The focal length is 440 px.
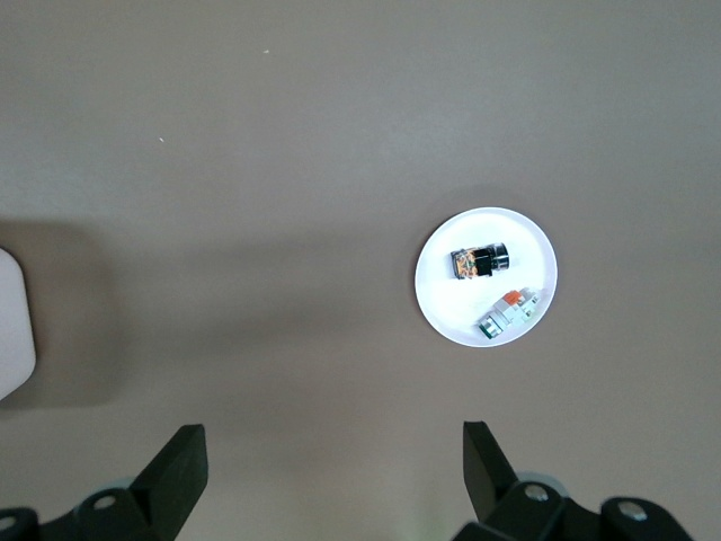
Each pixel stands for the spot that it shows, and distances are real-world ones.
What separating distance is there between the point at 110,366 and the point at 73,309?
0.297ft

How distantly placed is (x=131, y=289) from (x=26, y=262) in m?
0.14

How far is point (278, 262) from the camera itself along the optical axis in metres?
0.57

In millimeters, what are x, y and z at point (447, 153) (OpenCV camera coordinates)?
(106, -148, 544)

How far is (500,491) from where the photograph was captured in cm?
11.2

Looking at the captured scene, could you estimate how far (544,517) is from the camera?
0.10 m

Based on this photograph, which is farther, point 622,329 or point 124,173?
point 622,329

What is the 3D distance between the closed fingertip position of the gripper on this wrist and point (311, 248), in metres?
0.41

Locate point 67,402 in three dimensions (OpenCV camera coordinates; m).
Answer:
(-0.410, 0.181, 0.598)

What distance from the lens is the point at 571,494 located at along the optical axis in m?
0.65

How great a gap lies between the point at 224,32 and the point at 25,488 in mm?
685

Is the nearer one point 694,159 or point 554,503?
point 554,503

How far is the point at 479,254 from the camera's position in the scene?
0.55m

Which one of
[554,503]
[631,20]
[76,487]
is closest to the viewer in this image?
[554,503]

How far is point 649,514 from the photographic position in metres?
0.09

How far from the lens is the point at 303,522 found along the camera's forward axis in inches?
25.43

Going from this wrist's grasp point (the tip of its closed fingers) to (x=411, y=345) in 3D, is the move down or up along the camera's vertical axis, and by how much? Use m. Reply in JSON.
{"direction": "down", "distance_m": 0.040}

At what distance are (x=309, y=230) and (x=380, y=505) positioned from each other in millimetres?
419

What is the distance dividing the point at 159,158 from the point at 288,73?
0.625 ft

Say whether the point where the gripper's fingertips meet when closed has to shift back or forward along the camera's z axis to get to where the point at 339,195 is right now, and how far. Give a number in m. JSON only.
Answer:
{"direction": "forward", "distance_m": 0.388}

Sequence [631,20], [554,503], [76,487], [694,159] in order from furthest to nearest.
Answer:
[76,487] → [694,159] → [631,20] → [554,503]

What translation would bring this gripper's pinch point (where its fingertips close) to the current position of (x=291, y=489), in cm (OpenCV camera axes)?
(-9.4, 25.9, 47.0)

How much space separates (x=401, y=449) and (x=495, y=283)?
272 millimetres

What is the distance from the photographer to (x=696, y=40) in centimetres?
52.3

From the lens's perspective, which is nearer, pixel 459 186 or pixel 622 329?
pixel 459 186

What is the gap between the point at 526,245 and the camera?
0.56 metres

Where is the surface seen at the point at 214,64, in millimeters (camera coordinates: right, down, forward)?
(-177, -247, 516)
